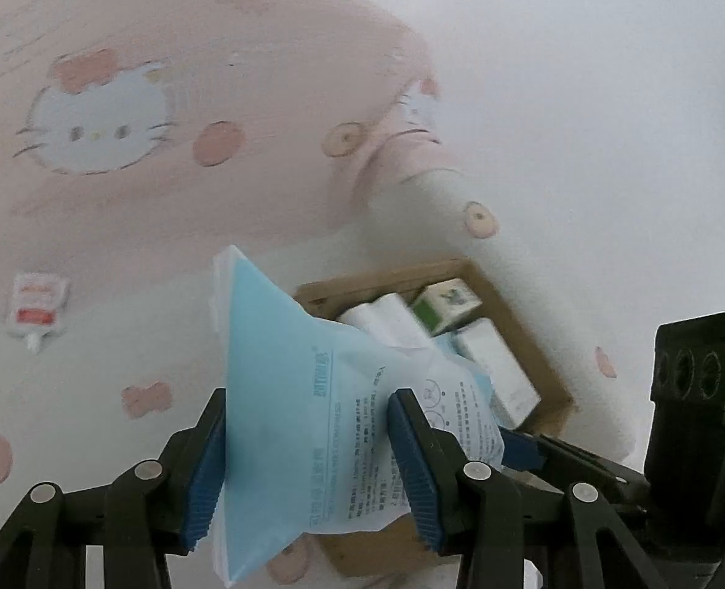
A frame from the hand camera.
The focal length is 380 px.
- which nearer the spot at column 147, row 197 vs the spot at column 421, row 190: spot at column 147, row 197
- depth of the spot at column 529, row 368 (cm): 46.4
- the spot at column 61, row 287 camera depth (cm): 33.8
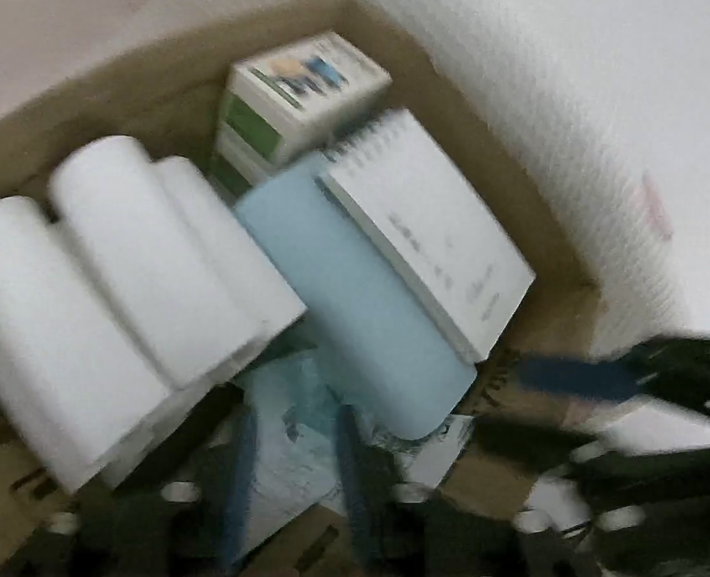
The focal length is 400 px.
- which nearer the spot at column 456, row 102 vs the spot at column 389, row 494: spot at column 389, row 494
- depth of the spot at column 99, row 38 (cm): 28.0
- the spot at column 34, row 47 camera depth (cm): 24.4
